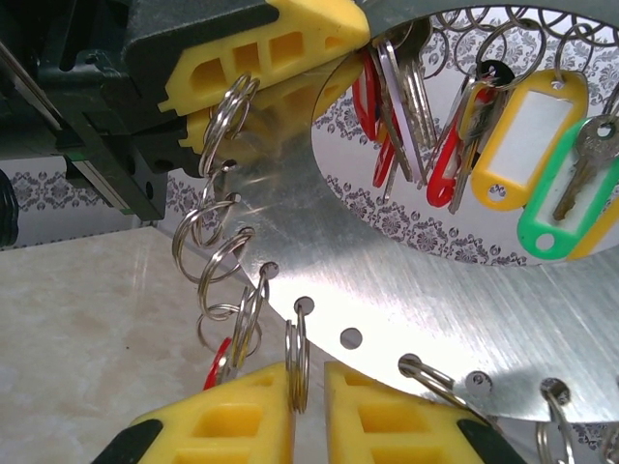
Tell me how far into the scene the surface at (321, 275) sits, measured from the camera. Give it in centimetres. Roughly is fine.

8

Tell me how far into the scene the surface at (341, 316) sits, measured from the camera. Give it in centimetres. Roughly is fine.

8

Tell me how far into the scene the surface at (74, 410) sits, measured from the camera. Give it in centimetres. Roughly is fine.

38

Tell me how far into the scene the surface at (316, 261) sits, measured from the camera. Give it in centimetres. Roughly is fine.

9

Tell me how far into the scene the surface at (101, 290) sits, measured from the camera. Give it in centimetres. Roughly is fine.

56

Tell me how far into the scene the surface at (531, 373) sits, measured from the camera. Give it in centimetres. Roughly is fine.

7

